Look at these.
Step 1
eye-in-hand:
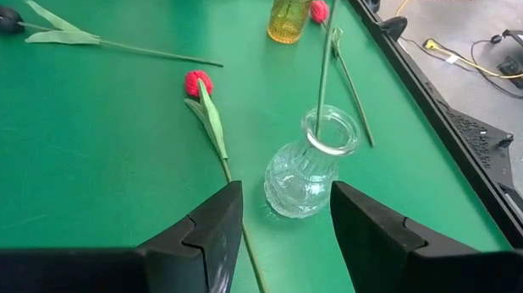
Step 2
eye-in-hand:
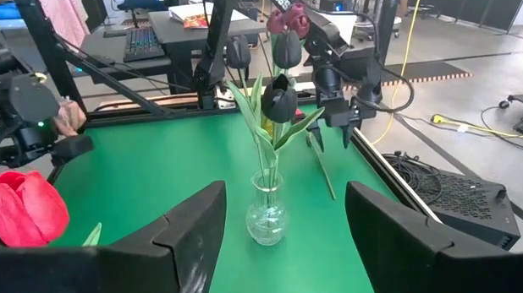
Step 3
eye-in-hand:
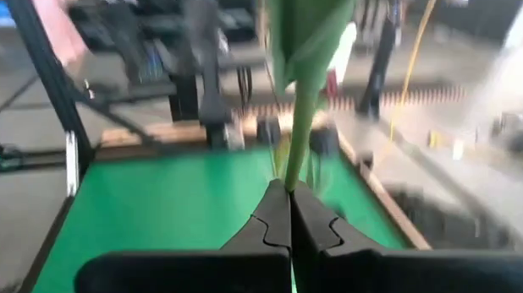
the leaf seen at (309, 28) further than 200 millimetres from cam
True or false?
false
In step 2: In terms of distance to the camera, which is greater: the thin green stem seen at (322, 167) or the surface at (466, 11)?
the surface at (466, 11)
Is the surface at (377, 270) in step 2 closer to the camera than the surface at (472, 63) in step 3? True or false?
true
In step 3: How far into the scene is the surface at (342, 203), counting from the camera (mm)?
approx. 679 millimetres
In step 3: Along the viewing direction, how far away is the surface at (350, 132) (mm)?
approx. 2617 millimetres
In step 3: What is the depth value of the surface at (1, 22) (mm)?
approx. 4090 millimetres
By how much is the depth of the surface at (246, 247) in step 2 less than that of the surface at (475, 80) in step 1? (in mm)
1605 millimetres
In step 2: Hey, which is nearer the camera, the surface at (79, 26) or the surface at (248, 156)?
the surface at (248, 156)
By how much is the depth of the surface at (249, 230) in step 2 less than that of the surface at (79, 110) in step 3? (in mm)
228 millimetres
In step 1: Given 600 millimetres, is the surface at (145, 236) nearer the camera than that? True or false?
true
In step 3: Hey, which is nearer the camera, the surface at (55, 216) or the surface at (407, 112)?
the surface at (55, 216)
